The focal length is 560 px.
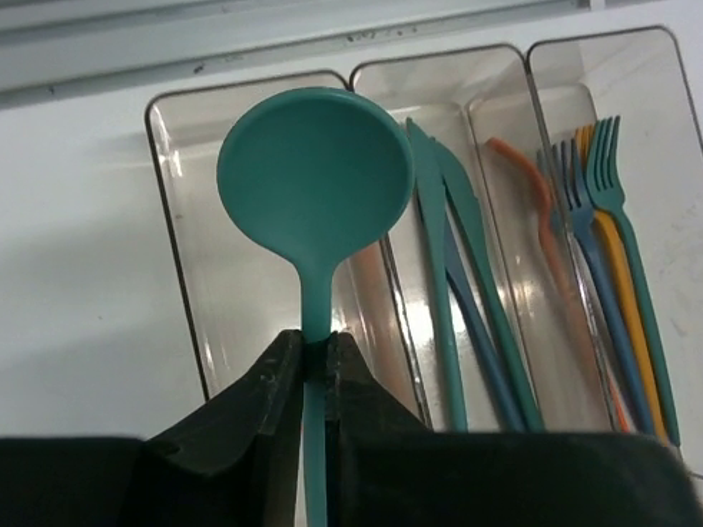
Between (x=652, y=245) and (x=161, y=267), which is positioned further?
(x=652, y=245)

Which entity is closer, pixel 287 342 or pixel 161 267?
pixel 287 342

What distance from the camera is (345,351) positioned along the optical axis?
12.4cm

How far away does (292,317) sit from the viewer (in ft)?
0.86

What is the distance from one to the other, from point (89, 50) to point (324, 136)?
0.20 m

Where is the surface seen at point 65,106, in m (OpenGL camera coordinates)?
(-0.131, 0.071, -0.252)

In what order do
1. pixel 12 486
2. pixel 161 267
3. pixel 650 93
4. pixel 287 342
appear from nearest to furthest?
1. pixel 12 486
2. pixel 287 342
3. pixel 161 267
4. pixel 650 93

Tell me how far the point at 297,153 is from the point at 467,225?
178mm

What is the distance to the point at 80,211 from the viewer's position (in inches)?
9.79

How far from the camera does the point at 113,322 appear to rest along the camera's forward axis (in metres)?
0.25

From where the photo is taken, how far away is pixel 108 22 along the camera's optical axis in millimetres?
272

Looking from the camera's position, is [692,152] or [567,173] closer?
[692,152]

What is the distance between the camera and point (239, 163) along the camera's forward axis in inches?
4.78

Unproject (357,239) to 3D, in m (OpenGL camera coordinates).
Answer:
(0.001, 0.005, -0.133)

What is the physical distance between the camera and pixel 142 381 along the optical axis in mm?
247

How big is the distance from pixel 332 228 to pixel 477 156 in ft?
0.59

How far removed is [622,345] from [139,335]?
0.24 meters

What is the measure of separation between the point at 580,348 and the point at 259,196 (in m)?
0.23

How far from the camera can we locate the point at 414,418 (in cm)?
8.7

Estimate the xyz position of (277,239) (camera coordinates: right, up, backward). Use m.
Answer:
(-0.018, 0.005, -0.132)

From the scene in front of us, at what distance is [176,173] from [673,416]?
11.10 inches

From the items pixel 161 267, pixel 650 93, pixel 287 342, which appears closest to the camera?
pixel 287 342

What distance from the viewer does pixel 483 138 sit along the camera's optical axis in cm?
29.1
